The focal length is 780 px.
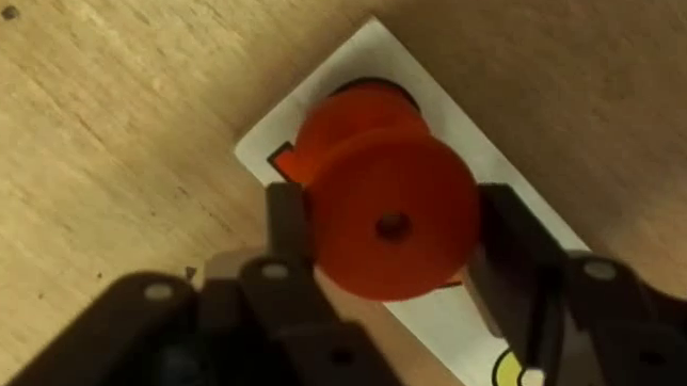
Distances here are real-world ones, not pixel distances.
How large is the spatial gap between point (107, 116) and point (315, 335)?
0.139m

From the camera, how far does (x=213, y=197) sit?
9.06 inches

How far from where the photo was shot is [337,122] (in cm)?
20.3

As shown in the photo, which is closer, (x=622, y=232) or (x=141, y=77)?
(x=141, y=77)

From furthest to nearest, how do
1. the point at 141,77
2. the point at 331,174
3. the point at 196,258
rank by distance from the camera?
the point at 196,258
the point at 141,77
the point at 331,174

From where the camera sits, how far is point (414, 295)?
0.166m

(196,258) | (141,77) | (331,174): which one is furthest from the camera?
(196,258)

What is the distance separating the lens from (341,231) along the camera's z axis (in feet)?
0.530

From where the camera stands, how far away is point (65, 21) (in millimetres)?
209

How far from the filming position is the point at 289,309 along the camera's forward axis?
0.381 ft

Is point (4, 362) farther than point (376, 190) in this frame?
Yes

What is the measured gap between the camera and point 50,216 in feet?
0.751

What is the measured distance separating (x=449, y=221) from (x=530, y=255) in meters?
0.025

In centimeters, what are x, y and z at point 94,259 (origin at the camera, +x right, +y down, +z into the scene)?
(-7.6, 2.1, 23.4)

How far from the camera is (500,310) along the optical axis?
6.22 inches

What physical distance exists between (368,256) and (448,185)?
0.022 meters

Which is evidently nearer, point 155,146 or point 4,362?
point 155,146

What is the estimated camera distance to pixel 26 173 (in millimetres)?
224

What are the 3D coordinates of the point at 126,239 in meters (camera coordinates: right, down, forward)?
(-0.066, 0.014, 0.233)

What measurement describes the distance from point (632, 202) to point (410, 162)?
10.5 cm

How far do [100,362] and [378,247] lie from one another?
7.4 cm

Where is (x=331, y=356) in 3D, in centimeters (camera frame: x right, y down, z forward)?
(-0.2, 2.0, 9.9)
